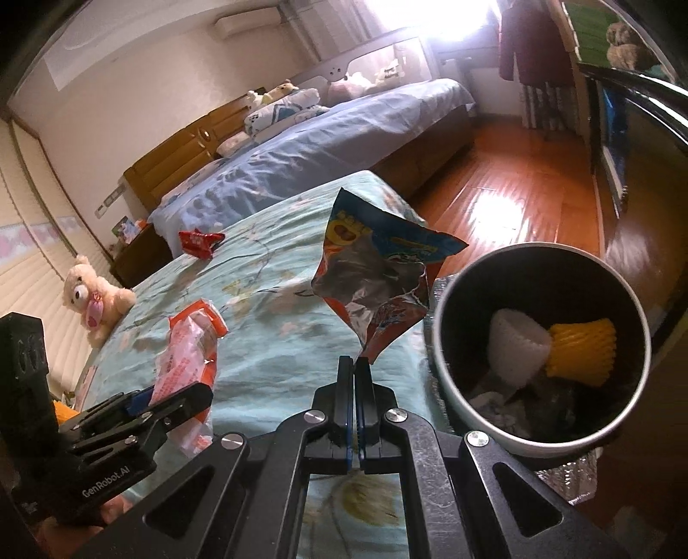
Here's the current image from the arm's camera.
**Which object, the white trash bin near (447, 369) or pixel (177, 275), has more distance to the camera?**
pixel (177, 275)

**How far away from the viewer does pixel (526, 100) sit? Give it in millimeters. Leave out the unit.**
1313

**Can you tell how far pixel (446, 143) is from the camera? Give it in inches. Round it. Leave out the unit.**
48

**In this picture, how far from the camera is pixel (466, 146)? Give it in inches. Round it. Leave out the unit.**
60

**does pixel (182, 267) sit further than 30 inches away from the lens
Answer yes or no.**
No.

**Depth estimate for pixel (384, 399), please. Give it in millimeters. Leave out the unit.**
93

